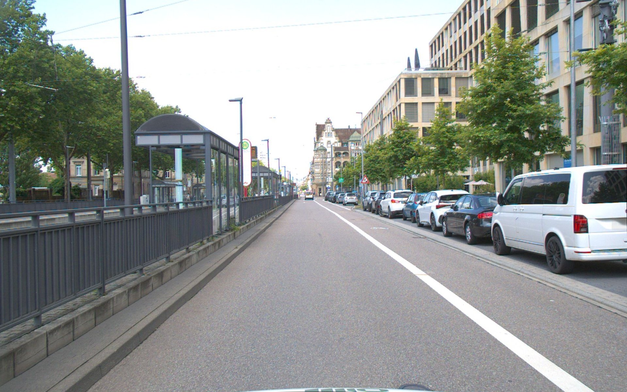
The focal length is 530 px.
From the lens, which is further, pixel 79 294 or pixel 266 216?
pixel 266 216

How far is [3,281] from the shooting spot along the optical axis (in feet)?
13.3

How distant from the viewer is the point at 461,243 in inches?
629

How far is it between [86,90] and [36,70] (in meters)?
4.95

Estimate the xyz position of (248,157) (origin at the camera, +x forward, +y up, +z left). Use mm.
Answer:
(23196, 1488, 3114)

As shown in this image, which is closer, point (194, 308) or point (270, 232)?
point (194, 308)

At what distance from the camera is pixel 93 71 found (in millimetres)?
47676

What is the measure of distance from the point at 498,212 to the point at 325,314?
7.82 metres

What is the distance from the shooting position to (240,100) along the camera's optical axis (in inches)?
805

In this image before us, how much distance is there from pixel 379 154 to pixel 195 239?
40.8m

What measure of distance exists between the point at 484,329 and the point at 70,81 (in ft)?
150

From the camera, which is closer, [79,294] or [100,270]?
[79,294]

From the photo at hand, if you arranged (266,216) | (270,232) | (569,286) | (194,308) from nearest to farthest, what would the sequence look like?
1. (194,308)
2. (569,286)
3. (270,232)
4. (266,216)

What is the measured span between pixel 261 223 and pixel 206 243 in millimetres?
12148

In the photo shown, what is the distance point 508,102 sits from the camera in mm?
23990

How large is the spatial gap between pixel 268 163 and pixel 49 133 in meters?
23.8

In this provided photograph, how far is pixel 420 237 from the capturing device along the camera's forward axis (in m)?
18.7

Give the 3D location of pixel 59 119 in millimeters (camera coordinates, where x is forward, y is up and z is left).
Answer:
(53855, 7171, 26501)

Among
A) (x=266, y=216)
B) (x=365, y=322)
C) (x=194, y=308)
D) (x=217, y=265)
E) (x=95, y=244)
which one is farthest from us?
(x=266, y=216)

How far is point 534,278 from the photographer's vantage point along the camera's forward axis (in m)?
9.76

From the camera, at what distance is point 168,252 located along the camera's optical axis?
28.7 ft

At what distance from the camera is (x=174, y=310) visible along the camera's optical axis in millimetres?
6652

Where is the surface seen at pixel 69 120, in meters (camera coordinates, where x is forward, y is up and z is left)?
(54.18, 7.12, 25.57)
